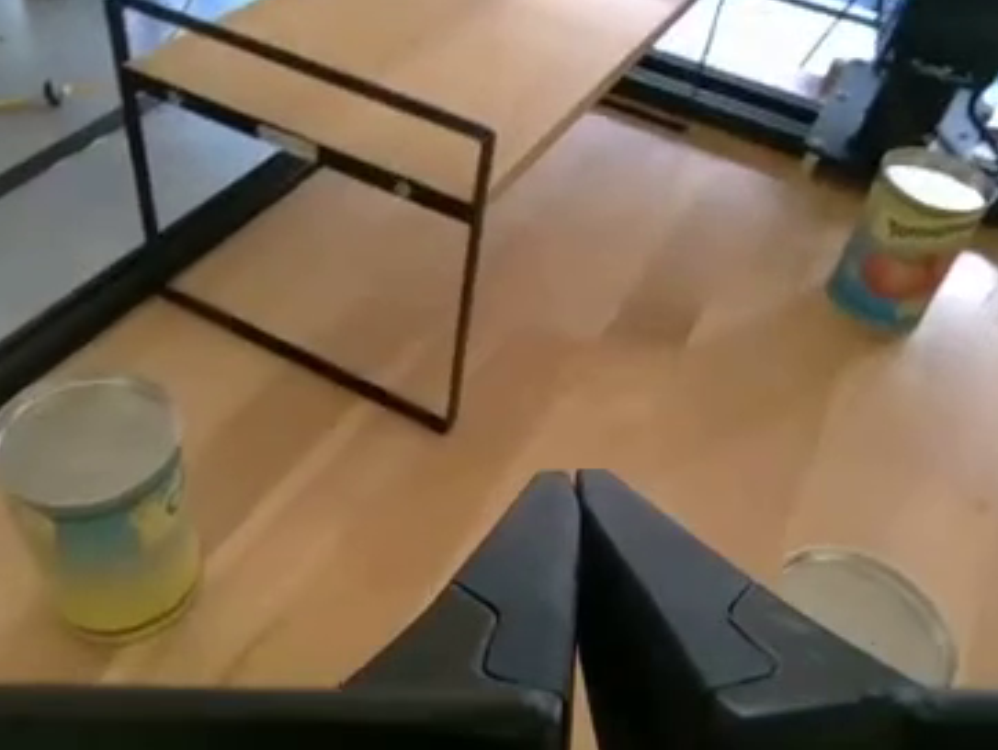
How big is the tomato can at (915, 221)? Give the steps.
True span ≈ 11.3 cm
Edges: (866, 322), (947, 159)
Span in the image = √((947 - 866)² + (322 - 159)²) = 182 px
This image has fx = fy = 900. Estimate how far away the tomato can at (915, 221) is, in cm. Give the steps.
Depth = focal length · true span / span in the image = 900 · 11.3 / 182 = 55.9 cm
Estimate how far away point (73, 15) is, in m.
2.650
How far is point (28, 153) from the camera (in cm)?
212.0
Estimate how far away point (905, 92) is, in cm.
66.9
